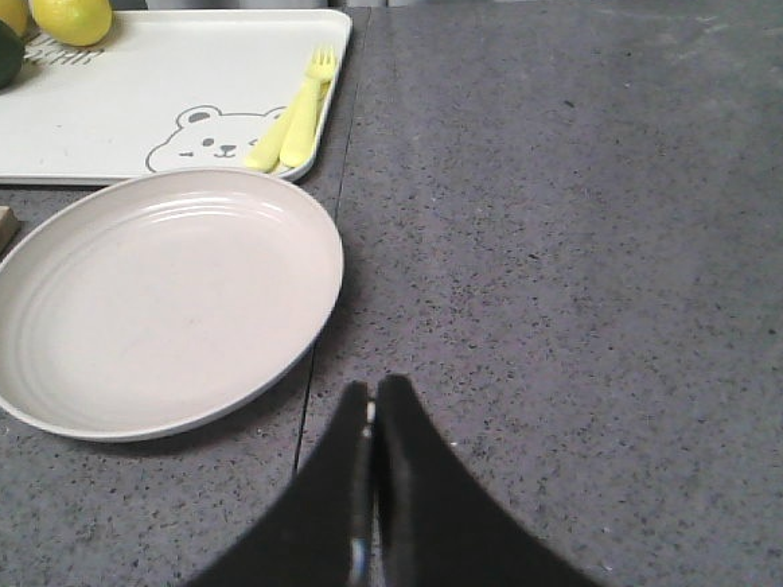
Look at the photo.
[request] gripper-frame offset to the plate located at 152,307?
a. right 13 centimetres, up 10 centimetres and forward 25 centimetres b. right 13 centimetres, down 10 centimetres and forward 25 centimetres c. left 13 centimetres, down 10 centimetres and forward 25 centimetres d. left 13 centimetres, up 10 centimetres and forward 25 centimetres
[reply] c. left 13 centimetres, down 10 centimetres and forward 25 centimetres
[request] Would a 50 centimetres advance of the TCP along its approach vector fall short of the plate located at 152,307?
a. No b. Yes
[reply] a. No
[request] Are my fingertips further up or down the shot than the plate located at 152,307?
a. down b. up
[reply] a. down
